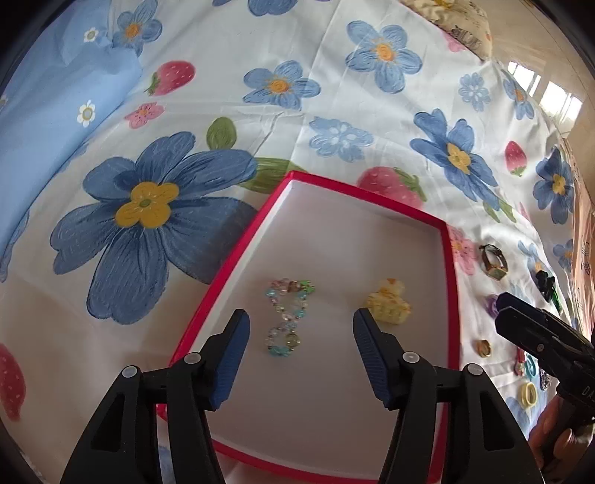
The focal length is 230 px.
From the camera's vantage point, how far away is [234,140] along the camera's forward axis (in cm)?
30.2

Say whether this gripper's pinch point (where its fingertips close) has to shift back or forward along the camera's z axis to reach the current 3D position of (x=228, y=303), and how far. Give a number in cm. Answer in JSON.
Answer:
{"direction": "forward", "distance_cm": 5.6}

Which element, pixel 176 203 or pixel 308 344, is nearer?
pixel 308 344

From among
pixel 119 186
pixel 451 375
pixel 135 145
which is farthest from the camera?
pixel 135 145

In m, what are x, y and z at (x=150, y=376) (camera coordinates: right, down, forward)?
(-0.058, 0.047, 0.065)

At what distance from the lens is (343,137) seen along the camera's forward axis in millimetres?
348

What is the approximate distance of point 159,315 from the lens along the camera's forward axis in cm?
16.0

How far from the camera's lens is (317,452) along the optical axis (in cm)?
12.2

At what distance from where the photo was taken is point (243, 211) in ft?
0.781

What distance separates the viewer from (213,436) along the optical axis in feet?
0.388

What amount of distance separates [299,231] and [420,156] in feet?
1.035

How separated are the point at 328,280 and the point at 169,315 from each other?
147mm

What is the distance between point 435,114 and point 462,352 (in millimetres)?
495

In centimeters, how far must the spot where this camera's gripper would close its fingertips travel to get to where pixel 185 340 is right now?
8.9

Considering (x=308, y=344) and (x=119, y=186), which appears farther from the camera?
(x=119, y=186)

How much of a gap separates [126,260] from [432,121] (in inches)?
24.03

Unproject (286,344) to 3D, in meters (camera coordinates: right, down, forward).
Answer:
(-0.012, 0.071, 0.173)

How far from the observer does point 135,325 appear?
0.488ft

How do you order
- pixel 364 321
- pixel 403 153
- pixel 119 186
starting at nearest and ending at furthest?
pixel 364 321
pixel 119 186
pixel 403 153

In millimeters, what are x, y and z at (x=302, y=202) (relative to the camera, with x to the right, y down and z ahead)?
(2, -63, 271)

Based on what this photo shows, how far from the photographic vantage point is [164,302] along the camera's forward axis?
167 millimetres

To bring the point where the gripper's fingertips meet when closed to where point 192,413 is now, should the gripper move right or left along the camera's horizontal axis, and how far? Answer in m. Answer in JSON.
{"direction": "left", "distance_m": 0.031}

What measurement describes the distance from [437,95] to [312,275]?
1.677 feet

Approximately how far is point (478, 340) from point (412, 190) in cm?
23.3

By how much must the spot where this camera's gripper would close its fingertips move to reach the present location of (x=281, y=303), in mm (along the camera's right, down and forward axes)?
(-17, 7, 63)

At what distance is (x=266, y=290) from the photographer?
20.1 centimetres

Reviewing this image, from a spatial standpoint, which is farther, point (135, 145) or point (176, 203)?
point (135, 145)
